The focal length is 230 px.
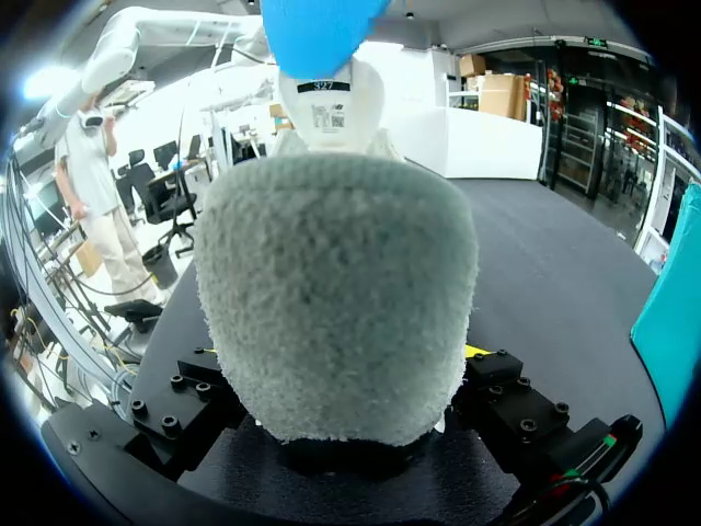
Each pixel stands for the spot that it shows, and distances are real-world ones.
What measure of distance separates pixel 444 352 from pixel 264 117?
4.55m

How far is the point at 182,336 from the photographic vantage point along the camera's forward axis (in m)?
0.14

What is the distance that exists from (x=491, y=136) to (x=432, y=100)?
4679mm

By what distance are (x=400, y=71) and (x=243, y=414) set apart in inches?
197.70

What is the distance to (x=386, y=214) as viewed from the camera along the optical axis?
0.04 metres

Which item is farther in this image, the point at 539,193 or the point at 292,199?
the point at 539,193

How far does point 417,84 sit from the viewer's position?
3.52m

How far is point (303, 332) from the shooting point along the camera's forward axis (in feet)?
0.14

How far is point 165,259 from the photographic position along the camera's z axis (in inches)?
51.22

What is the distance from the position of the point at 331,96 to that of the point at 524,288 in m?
0.21

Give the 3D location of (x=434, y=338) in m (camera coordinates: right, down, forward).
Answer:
(0.018, 0.018, 0.047)

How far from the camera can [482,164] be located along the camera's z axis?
0.40 metres

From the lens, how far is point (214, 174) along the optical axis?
1.85m

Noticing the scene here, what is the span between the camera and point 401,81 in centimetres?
344.6

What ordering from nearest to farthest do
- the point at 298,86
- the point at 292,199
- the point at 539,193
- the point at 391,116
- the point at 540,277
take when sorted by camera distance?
the point at 292,199 → the point at 298,86 → the point at 540,277 → the point at 539,193 → the point at 391,116

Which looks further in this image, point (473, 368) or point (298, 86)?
point (298, 86)

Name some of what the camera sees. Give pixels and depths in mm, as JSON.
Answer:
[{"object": "numbered tag", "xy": [323, 86], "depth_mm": 119}, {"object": "shoe", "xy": [333, 296], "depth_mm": 43}]

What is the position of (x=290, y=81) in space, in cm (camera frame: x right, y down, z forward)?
(-4.0, -11.5, 11.5)
